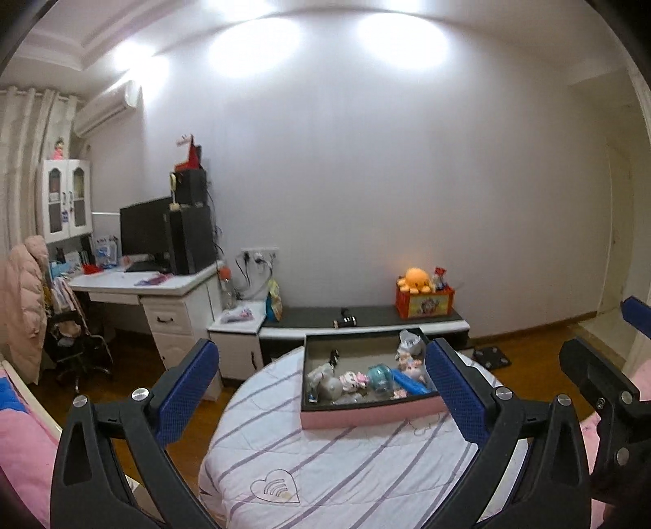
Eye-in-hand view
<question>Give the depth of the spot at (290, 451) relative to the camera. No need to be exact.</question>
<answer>Approximately 31 cm.</answer>
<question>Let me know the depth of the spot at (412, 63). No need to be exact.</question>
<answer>I'd estimate 117 cm.</answer>
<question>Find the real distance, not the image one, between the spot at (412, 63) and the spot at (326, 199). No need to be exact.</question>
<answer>approx 115 cm</answer>
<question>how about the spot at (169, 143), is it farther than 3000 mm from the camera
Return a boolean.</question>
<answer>false</answer>
